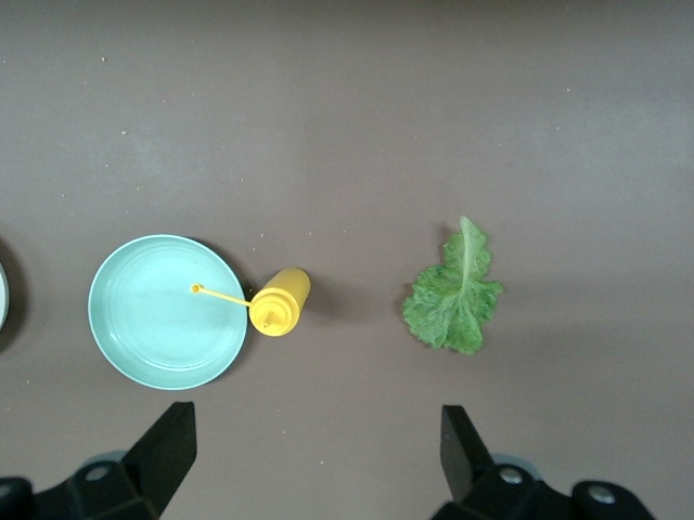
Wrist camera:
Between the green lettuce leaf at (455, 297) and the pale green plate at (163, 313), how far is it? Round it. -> 37 cm
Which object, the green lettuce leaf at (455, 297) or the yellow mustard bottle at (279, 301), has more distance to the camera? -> the green lettuce leaf
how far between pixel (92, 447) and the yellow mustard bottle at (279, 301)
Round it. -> 40 cm
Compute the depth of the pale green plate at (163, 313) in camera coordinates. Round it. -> 54 cm
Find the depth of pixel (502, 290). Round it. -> 54 cm
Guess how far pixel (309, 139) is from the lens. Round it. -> 51 cm
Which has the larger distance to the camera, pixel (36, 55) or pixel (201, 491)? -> pixel (201, 491)
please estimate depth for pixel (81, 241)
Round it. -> 53 cm
